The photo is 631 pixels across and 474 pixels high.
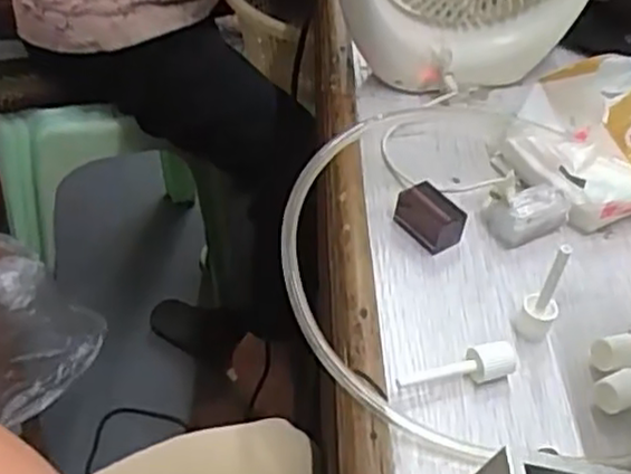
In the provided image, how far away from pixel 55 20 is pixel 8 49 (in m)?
0.20

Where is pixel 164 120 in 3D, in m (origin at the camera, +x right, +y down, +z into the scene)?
(-0.186, -0.144, 0.972)

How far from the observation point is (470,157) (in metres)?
0.55

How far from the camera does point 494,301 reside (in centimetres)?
45.5

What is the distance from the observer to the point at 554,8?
0.58 metres

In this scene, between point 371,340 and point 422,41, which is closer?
point 371,340

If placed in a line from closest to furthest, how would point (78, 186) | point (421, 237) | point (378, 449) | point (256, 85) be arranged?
point (378, 449) → point (421, 237) → point (256, 85) → point (78, 186)

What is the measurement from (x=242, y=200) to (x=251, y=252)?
0.13 metres

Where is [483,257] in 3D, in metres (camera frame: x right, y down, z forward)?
(0.104, 0.013, 0.480)

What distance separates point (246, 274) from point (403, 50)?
0.66 meters

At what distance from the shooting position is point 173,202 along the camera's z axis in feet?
5.04

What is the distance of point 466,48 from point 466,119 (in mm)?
67

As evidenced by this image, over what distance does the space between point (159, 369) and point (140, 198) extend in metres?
0.36

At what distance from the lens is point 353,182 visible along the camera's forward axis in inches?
19.40

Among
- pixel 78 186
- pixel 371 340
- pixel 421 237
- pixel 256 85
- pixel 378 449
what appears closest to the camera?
pixel 378 449

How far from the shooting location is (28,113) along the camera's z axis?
3.325 feet

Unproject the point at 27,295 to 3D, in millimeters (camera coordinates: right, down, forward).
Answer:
(-278, 57, 769)

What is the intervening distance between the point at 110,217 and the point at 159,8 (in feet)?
1.93

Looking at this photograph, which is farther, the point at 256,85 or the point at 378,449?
the point at 256,85

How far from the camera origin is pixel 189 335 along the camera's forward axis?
4.239 feet

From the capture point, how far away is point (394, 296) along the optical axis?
447mm

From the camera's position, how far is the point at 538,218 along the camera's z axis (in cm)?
47.4

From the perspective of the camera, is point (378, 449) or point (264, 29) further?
point (264, 29)
